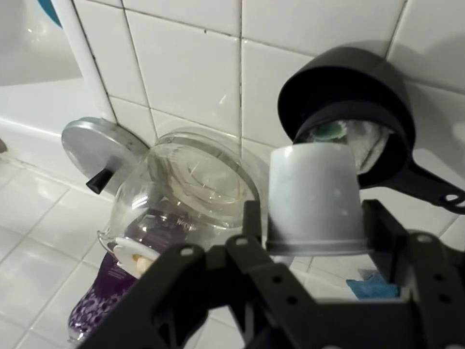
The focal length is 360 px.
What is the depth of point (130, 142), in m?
0.453
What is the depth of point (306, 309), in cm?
8.3
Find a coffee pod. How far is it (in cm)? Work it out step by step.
Position in the image: (315, 189)
Edges: (315, 142), (318, 255)
Size in the image = sqrt((318 - 315)^2 + (255 - 142)^2) = 113 px
Real size ≈ 5.2 cm
Distance from the camera = focal length * real size / size in the image = 360 * 5.2 / 113 = 16.6 cm
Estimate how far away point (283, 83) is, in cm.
30.3
